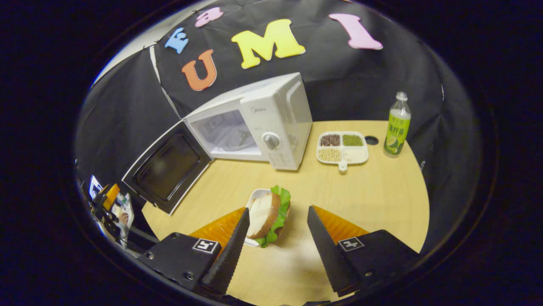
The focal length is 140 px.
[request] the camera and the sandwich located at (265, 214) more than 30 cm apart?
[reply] no
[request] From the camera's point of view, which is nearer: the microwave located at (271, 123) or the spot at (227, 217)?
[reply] the spot at (227, 217)
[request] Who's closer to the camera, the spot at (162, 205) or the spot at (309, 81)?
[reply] the spot at (162, 205)
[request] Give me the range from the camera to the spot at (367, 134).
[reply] 41.2 cm
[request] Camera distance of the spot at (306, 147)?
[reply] 46.3 cm
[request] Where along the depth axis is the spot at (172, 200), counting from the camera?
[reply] 40.9 cm
